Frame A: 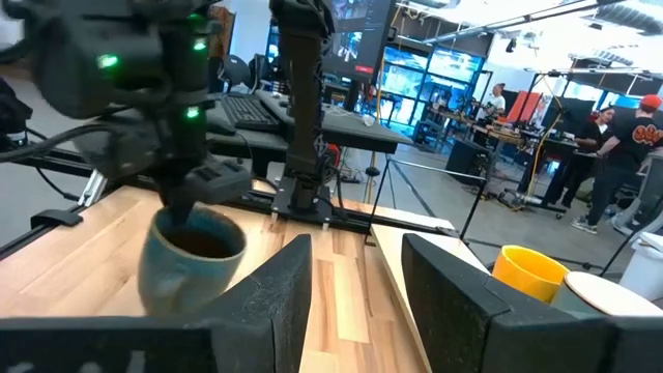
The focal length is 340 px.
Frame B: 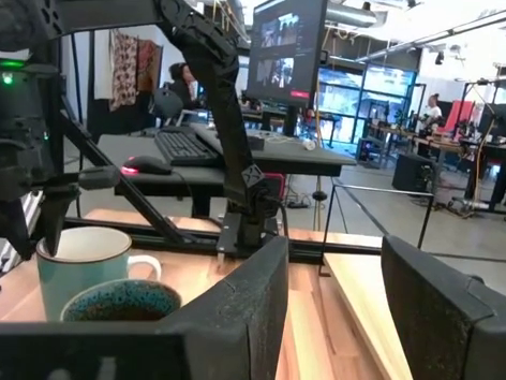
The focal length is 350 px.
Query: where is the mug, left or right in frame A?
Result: left
